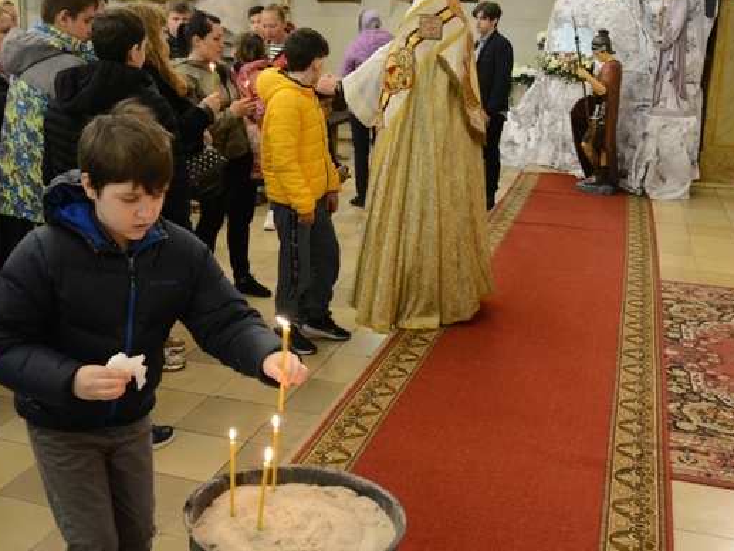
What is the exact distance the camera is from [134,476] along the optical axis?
6.65 feet

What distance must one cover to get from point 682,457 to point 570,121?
7.14m

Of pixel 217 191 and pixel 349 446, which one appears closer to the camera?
pixel 349 446

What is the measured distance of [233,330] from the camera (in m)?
1.98

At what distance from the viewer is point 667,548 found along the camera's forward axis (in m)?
2.86

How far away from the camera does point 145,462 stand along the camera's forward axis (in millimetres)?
2053

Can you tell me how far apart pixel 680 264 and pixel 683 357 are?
208 cm

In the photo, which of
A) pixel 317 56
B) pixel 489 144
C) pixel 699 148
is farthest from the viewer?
pixel 699 148

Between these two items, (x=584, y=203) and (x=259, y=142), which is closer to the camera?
(x=259, y=142)

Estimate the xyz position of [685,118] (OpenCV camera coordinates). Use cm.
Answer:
(327, -162, 906)

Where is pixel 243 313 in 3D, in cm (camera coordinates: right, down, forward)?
(-29, 9, 202)

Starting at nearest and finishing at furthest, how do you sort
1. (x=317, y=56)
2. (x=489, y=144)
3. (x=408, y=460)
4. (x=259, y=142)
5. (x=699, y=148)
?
(x=408, y=460), (x=317, y=56), (x=259, y=142), (x=489, y=144), (x=699, y=148)

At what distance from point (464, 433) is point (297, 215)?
1344 mm

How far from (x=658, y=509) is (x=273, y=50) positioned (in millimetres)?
4376

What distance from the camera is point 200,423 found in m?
3.62

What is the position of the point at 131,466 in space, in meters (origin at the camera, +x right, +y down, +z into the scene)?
(-0.55, 0.45, 2.02)

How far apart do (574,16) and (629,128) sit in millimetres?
1943

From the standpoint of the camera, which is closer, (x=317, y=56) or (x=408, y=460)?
(x=408, y=460)

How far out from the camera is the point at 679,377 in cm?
435

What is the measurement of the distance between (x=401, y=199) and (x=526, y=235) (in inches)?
109

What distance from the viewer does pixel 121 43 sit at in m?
2.97

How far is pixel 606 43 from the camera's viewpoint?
861 cm

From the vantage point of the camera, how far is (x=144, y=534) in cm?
210
